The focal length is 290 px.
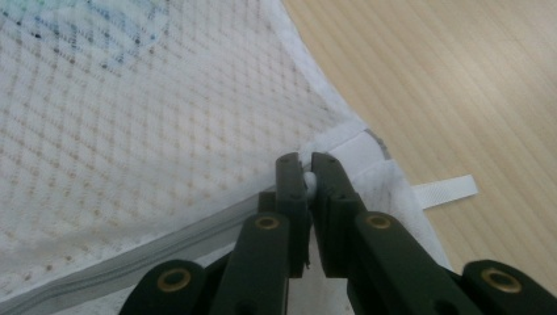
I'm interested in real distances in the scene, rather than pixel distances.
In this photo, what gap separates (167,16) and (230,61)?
3.7 centimetres

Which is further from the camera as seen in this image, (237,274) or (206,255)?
(206,255)

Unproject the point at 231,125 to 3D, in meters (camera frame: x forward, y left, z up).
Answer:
(0.134, 0.022, 0.015)

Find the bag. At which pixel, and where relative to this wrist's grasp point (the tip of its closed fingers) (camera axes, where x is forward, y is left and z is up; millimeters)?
[306,176], offset (-22, 0, 0)

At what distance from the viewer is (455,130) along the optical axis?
0.492 ft

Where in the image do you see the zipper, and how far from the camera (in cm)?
(132, 261), 9.2 cm

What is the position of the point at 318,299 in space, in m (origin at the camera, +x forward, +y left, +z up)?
(0.114, -0.016, -0.057)

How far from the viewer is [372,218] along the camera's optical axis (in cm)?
7.0

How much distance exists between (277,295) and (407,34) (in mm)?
168

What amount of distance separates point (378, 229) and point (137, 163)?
0.103 metres

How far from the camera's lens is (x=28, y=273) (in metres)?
0.098

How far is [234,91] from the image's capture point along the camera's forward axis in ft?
0.456

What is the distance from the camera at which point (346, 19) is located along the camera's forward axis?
163mm

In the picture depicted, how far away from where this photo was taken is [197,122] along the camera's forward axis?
13.2 cm

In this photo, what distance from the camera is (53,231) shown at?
0.362ft

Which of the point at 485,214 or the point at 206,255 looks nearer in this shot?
the point at 206,255

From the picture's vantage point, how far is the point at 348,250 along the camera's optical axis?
0.242 feet

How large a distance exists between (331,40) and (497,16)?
0.112m

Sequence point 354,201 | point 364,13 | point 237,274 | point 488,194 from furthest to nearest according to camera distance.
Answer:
1. point 364,13
2. point 488,194
3. point 354,201
4. point 237,274
